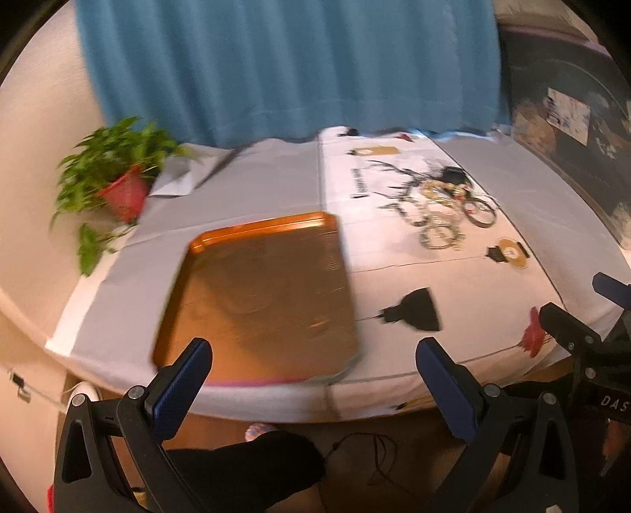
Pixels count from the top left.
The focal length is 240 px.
As the crow flies, the red pot at (122, 188) to point (236, 325) is 50.7 cm.
As the crow flies, the blue curtain at (291, 66) to point (486, 124) is 60.7 cm.
As the crow flies, the empty orange tray at (261, 291) to point (482, 242) is 31.4 cm.
As the crow flies, point (392, 238) to point (350, 135) is 48.1 cm.
